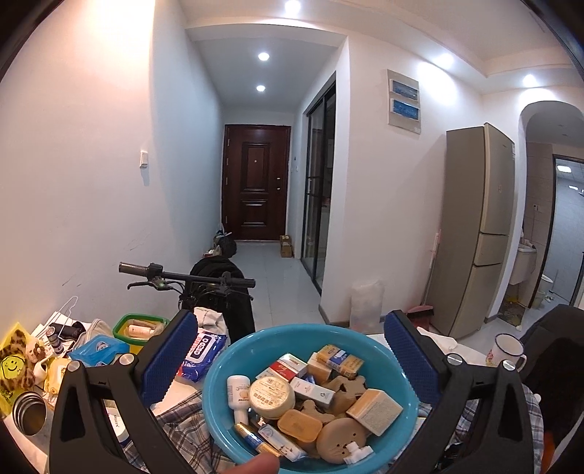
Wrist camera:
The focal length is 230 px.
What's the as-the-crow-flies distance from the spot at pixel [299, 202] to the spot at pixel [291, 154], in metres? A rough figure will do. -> 1.12 metres
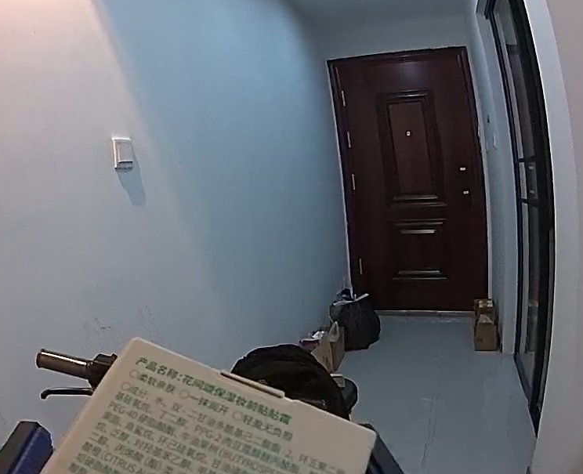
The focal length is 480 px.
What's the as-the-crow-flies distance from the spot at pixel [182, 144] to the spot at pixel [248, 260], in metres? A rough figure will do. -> 0.67 metres
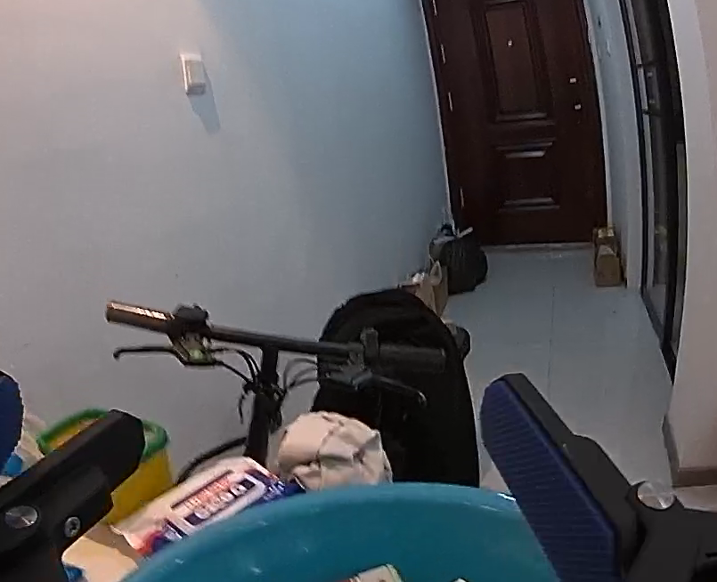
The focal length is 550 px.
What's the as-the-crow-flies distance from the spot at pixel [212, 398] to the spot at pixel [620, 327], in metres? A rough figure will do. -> 2.04 metres
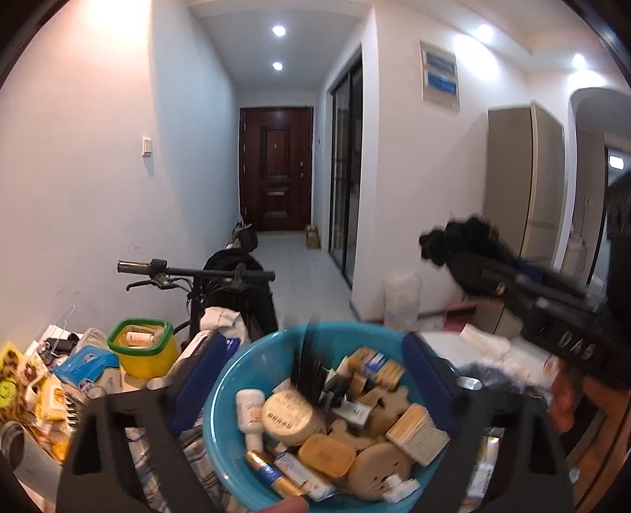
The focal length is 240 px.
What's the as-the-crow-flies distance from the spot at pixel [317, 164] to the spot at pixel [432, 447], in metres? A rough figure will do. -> 3.64 metres
